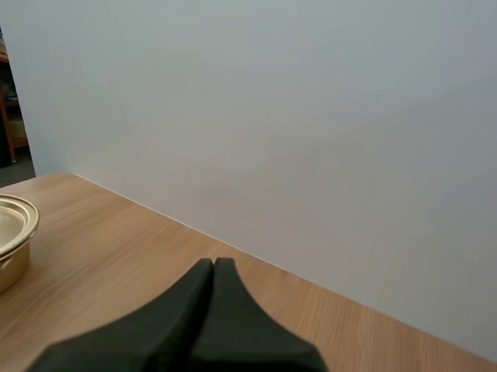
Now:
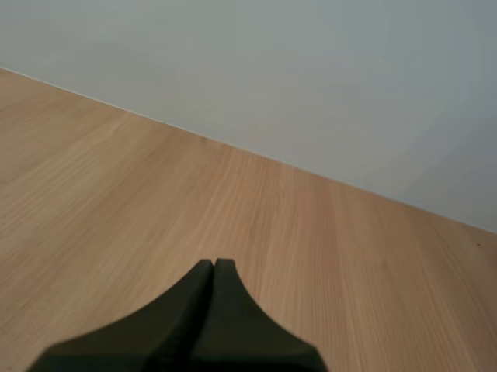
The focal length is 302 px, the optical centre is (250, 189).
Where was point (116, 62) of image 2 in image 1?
[213, 201]
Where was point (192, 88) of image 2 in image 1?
[275, 227]
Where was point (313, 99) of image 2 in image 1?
[395, 249]
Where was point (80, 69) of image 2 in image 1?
[185, 203]
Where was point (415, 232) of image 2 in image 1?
out of view
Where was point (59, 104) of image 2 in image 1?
[166, 234]
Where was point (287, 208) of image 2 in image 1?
[363, 371]
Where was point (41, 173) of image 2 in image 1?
hidden
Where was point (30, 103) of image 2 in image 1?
[146, 235]
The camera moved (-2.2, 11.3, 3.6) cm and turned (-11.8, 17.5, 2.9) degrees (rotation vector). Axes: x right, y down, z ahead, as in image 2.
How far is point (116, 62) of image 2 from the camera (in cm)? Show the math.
In image 1: (213, 201)
Lens distortion: small
Without the rotation = (213, 201) rotated by (11.8, -17.5, -2.9) degrees = (110, 141)
Parallax in y = 141 - 62 = 79 px
Pixels from centre = 141 - 189 = -48 px
Depth = (focal length * move down - pixels from centre * move ahead) / parallax = (302 * 11.3 - (-48) * 3.6) / 79 = (3412.6 - (-172.8)) / 79 = 3585.4 / 79 = 45.4 cm
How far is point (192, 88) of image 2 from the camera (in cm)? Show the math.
In image 1: (275, 227)
Lens distortion: small
Without the rotation = (275, 227) rotated by (11.8, -17.5, -2.9) degrees = (182, 165)
Parallax in y = 165 - 88 = 77 px
Pixels from centre = 165 - 189 = -24 px
Depth = (focal length * move down - pixels from centre * move ahead) / parallax = (302 * 11.3 - (-24) * 3.6) / 77 = (3412.6 - (-86.4)) / 77 = 3499 / 77 = 45.4 cm
